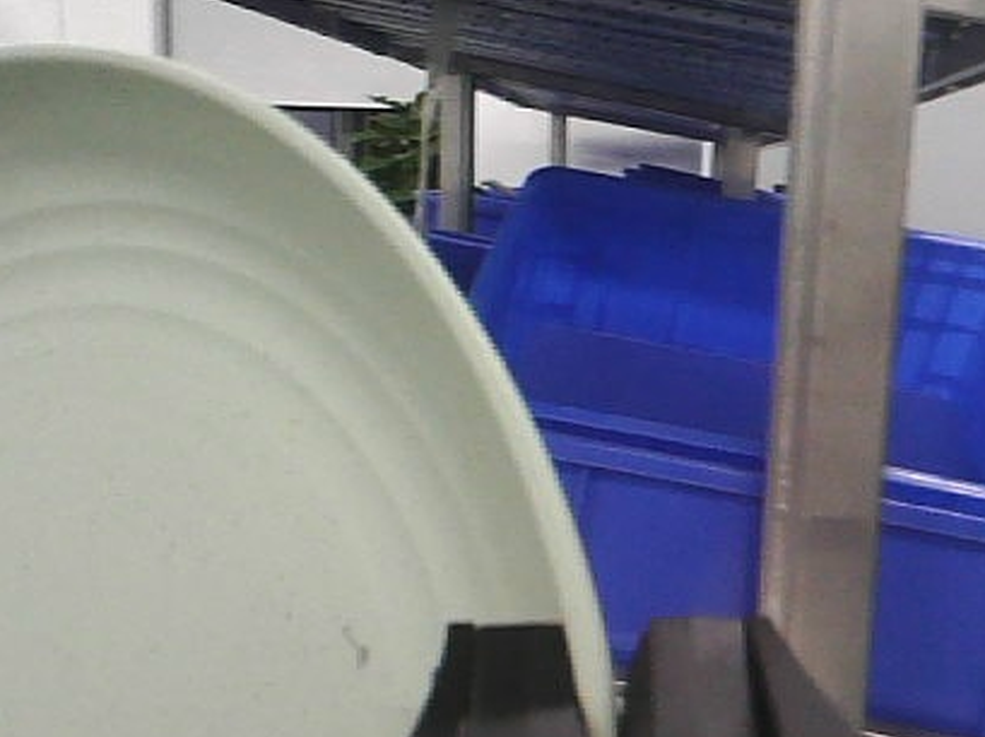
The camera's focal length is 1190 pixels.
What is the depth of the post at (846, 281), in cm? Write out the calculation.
Physical size ~ 6.3 cm
Edges: (780, 277), (896, 284)
Size in pixels = sqrt((896 - 780)**2 + (284 - 277)**2) = 116 px
Distance = focal length * physical size / size in pixels = 1190 * 6.3 / 116 = 64.6 cm
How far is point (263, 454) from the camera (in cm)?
16.2
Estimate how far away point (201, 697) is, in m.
0.16
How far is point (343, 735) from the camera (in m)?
0.15
